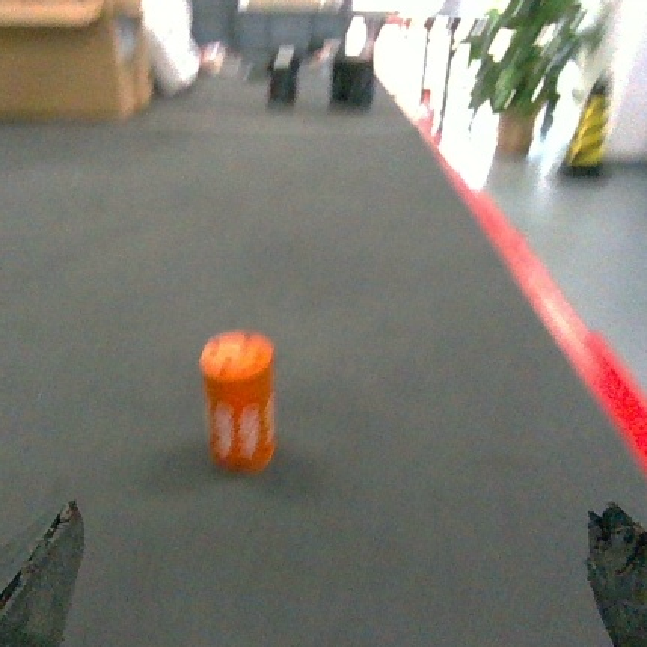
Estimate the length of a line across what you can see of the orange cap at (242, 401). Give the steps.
Real size ~ 4.2 cm
Endpoints: (205, 401), (273, 401)
Size in pixels = 273 - 205 = 68 px
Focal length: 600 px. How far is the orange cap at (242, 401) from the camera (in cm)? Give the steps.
Depth = focal length * real size / size in pixels = 600 * 4.2 / 68 = 37.1 cm
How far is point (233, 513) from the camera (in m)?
0.368
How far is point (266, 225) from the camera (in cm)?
81.6
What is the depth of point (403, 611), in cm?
31.2
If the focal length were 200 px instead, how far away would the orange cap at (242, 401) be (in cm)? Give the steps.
Depth = focal length * real size / size in pixels = 200 * 4.2 / 68 = 12.4 cm
